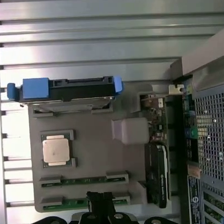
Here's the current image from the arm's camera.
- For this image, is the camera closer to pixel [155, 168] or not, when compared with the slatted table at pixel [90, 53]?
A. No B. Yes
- B. Yes
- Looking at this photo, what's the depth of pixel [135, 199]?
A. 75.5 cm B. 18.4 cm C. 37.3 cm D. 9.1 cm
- C. 37.3 cm
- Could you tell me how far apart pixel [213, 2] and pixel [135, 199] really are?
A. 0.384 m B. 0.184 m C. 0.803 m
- A. 0.384 m
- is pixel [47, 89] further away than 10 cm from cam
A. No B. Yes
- B. Yes
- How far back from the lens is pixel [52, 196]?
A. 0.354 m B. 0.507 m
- A. 0.354 m
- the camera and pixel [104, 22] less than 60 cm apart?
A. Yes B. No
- A. Yes
